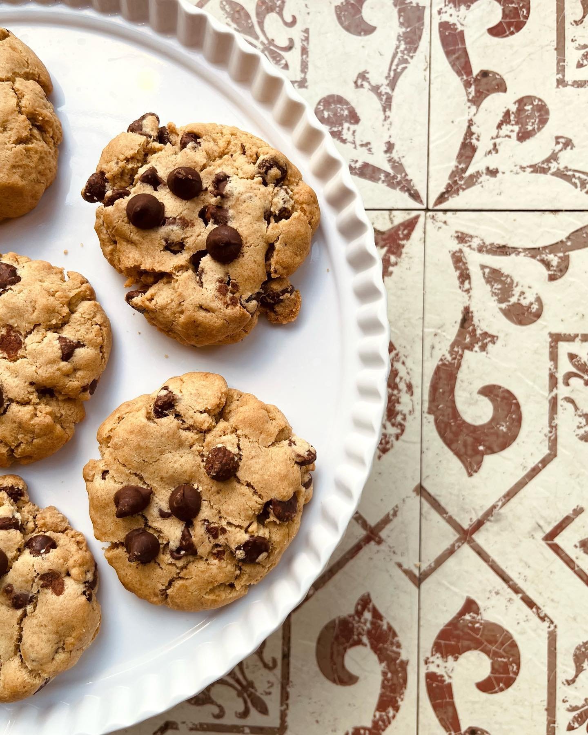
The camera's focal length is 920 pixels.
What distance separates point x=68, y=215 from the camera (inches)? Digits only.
13.1
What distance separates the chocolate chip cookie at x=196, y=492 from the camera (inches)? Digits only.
12.2
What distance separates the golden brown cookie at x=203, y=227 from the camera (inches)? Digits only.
12.4
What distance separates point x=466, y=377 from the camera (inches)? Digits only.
14.2
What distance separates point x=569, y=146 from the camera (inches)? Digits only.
14.2
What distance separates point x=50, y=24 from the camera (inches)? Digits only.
13.3
